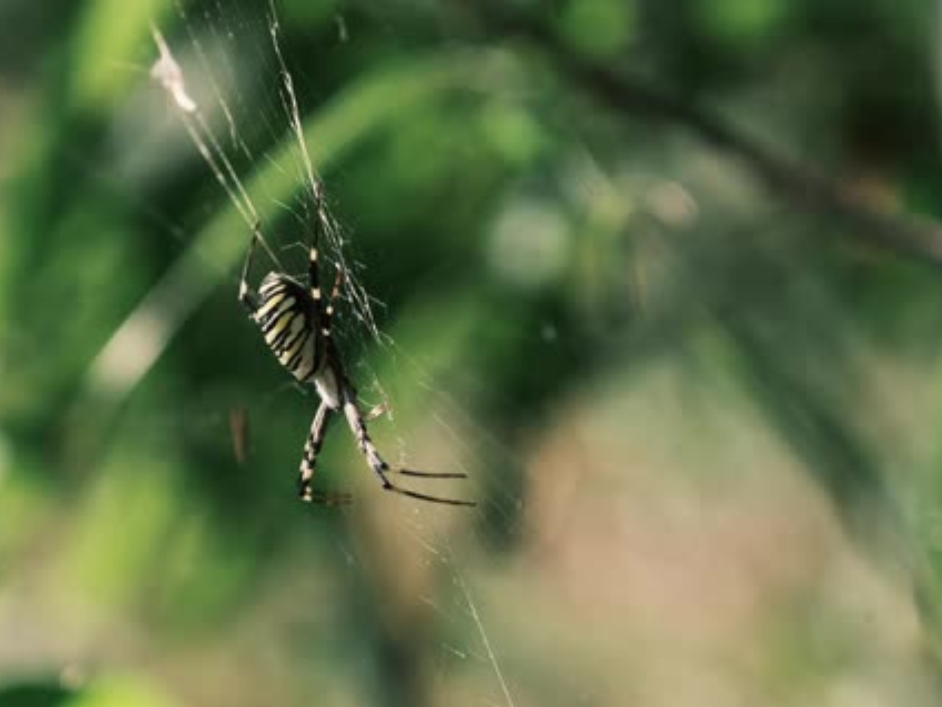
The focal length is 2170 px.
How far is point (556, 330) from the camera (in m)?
0.340
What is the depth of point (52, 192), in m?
0.317
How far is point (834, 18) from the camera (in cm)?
37.4
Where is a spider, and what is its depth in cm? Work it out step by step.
Location: (318, 367)
Edges: (252, 232), (407, 496)
Size in the image = √((407 - 252)² + (496 - 232)²) = 306 px
Physical size ≈ 3.5 cm
Depth = focal length · physical size / size in the image = 2170 · 3.5 / 306 = 24.8 cm
